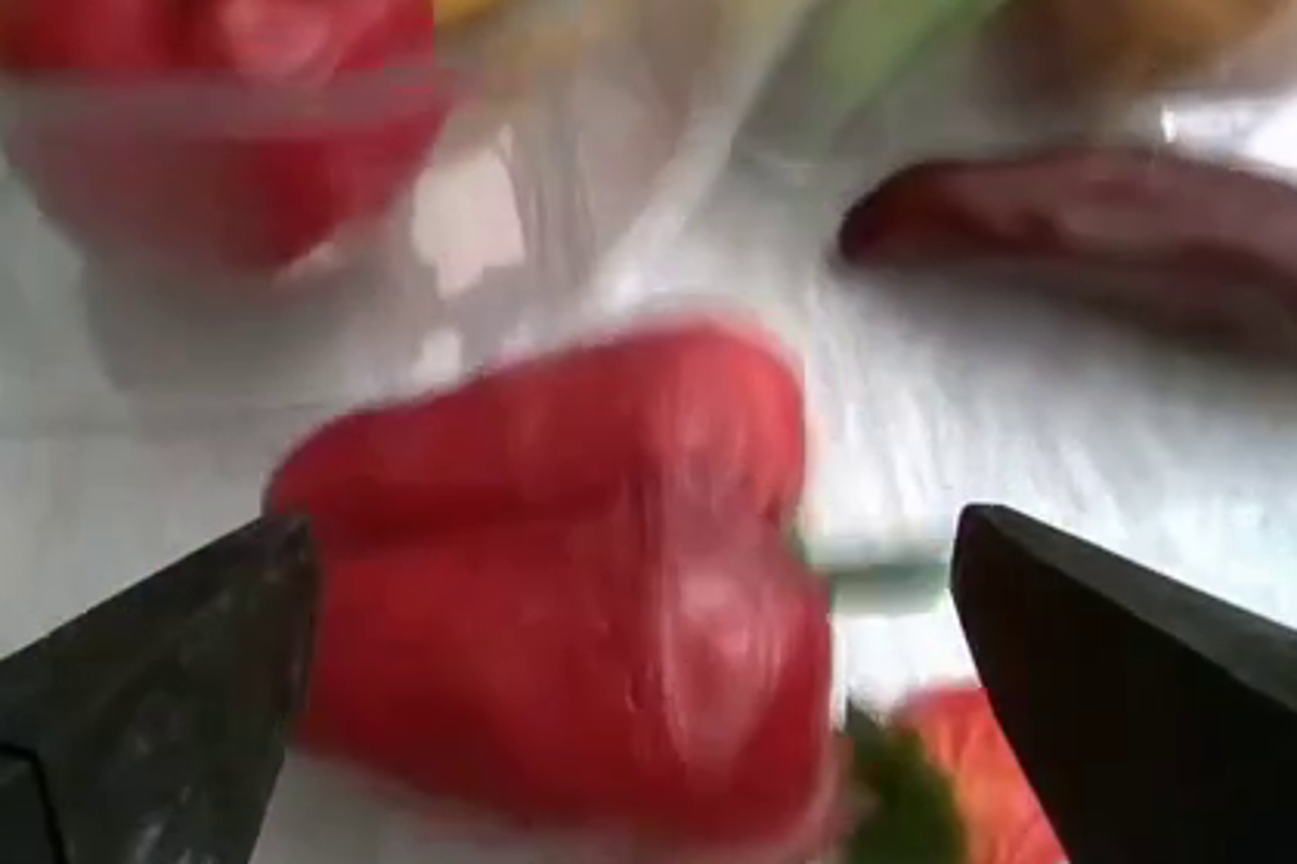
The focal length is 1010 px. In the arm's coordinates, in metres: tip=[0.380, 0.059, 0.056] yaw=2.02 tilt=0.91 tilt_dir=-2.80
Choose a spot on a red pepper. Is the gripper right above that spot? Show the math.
Red pepper: pixel (580, 593)
Spot straight below the gripper: (630, 558)
Offset right in the picture: about -0.006 m
Offset up in the picture: about -0.003 m
Picture right, in the arm's axes = (cos(yaw), sin(yaw)) = (cos(2.02), sin(2.02)) = (-0.434, 0.901)
Picture up, in the arm's axes = (-sin(yaw), cos(yaw)) = (-0.901, -0.434)
Move = offset right * picture right + offset up * picture up = -0.006 * (-0.434, 0.901) + (-0.003) * (-0.901, -0.434) = (0.005, -0.004) m
New position = tip + move = (0.380, 0.059) + (0.005, -0.004) = (0.385, 0.055) m
Distance to move = sqrt(0.005^2 + (-0.004)^2) = 0.006 m
Lined up (within 0.02 m)? 0.006 < 0.02, so yes
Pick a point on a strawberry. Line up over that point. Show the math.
Strawberry: pixel (951, 797)
Spot straight below the gripper: (630, 558)
Offset right in the picture: about 0.053 m
Offset up in the picture: about -0.018 m
Picture right, in the arm's axes = (cos(yaw), sin(yaw)) = (cos(2.02), sin(2.02)) = (-0.434, 0.901)
Picture up, in the arm's axes = (-sin(yaw), cos(yaw)) = (-0.901, -0.434)
Move = offset right * picture right + offset up * picture up = 0.053 * (-0.434, 0.901) + (-0.018) * (-0.901, -0.434) = (-0.007, 0.056) m
New position = tip + move = (0.380, 0.059) + (-0.007, 0.056) = (0.373, 0.115) m
Distance to move = sqrt((-0.007)^2 + 0.056^2) = 0.056 m
Lined up already (within 0.02 m)? 0.056 >= 0.02, so no
